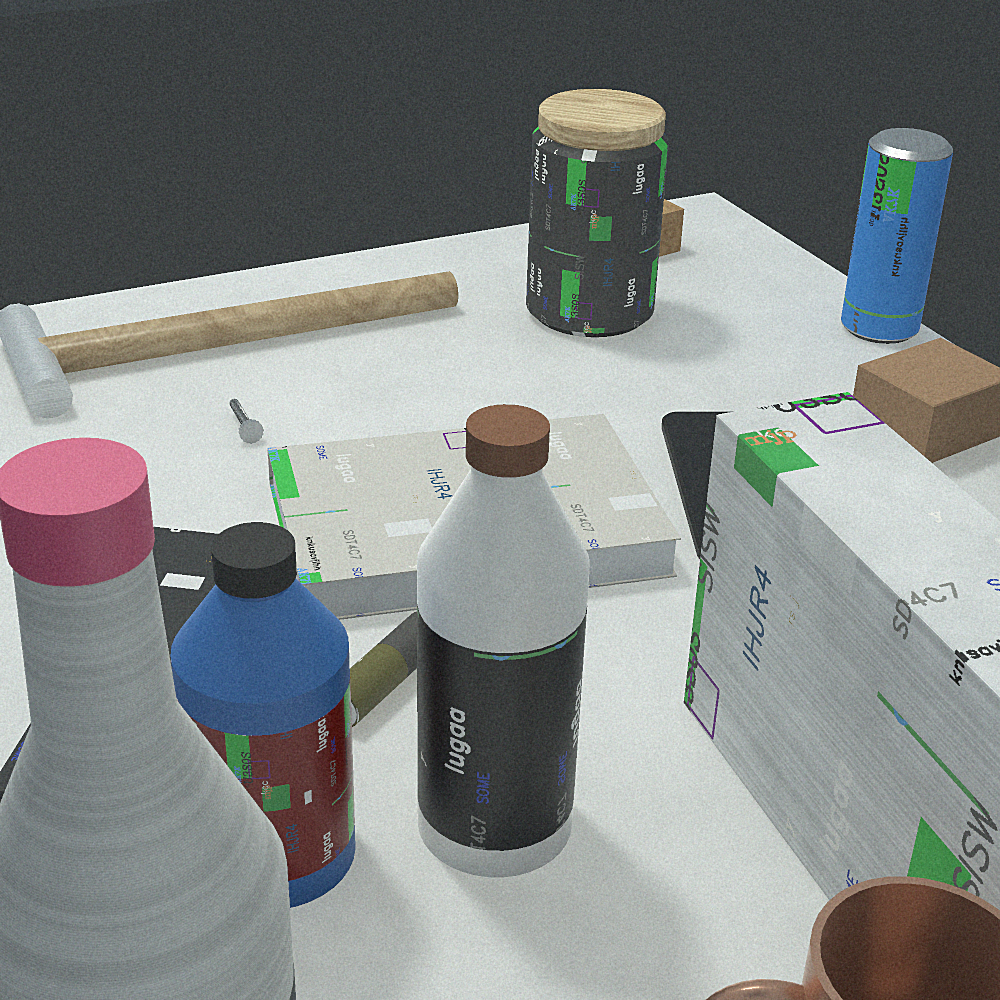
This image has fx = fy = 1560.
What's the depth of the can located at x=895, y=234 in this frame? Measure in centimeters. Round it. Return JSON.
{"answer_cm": 101}

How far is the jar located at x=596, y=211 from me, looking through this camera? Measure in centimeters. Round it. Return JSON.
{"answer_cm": 100}

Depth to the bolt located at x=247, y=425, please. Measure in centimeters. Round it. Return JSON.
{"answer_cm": 91}

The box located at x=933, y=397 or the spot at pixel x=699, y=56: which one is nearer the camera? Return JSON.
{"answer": "box located at x=933, y=397"}

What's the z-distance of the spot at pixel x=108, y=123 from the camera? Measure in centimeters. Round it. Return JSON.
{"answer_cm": 409}

